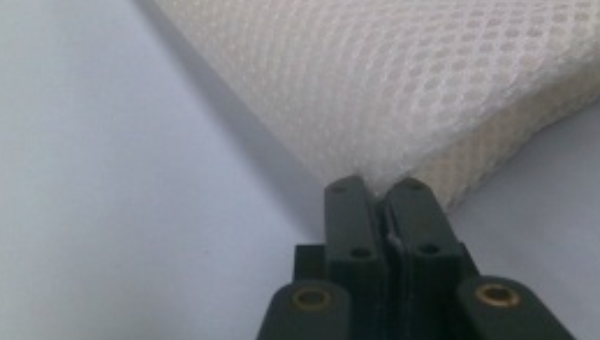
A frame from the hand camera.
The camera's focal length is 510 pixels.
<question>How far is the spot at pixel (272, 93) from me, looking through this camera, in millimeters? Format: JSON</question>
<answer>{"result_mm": 137}</answer>
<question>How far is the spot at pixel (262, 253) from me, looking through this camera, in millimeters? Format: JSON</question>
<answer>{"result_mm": 138}</answer>
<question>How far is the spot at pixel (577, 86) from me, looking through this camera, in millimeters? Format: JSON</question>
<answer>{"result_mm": 148}</answer>
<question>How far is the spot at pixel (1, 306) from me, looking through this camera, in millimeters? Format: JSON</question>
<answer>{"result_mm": 132}</answer>
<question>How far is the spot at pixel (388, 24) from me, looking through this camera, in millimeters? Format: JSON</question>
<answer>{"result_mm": 114}</answer>
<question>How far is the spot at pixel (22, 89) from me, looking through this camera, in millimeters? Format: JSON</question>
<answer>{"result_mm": 171}</answer>
